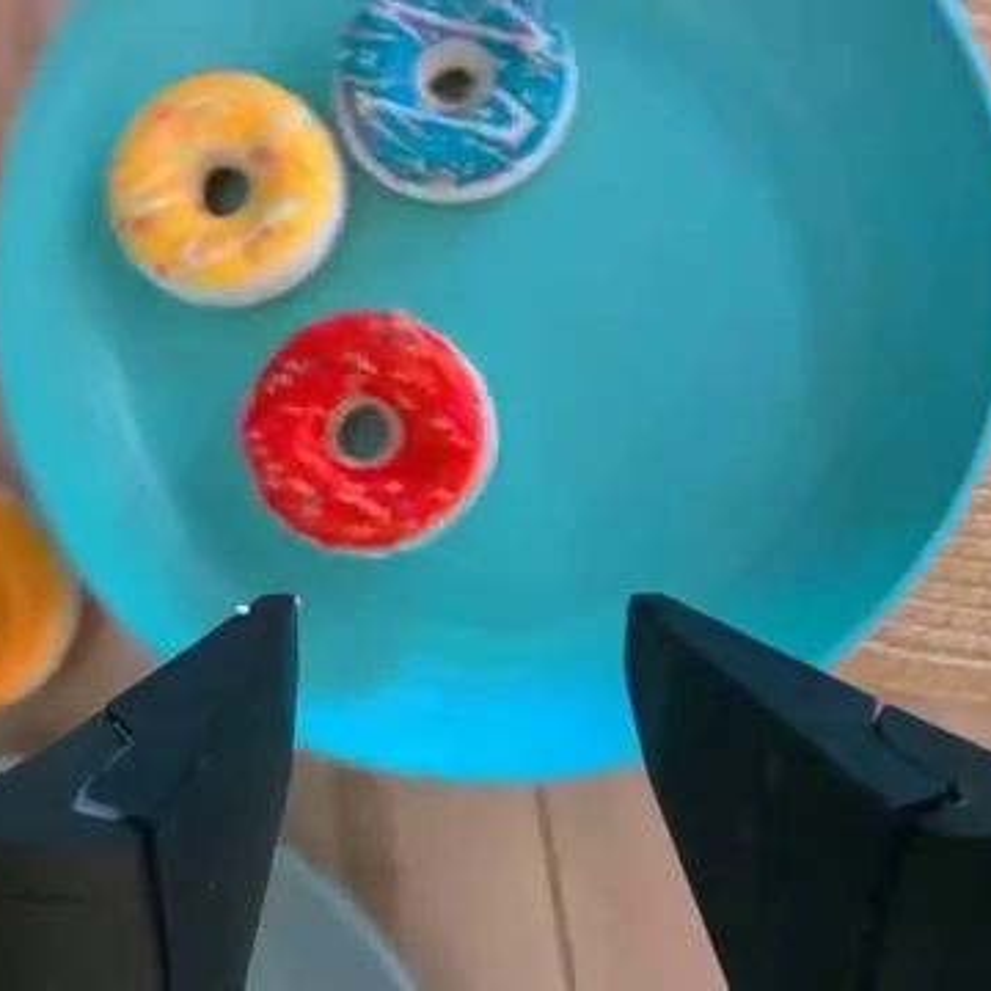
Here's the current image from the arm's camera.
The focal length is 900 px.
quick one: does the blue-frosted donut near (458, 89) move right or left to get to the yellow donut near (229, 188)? Left
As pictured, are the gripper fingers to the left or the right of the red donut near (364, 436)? Right
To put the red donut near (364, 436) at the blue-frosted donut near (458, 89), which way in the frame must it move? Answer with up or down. Up
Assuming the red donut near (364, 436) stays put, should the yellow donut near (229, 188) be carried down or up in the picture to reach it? Down
